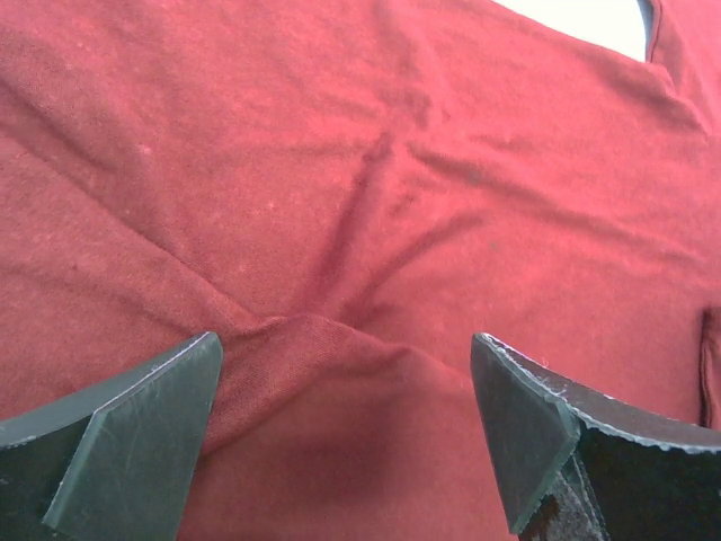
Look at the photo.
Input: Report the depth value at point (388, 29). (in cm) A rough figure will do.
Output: 21 centimetres
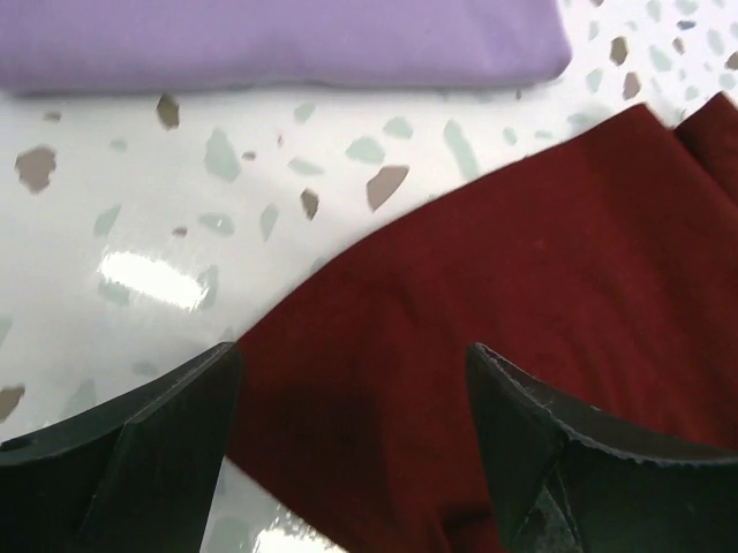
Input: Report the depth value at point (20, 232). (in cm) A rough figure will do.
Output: 15 centimetres
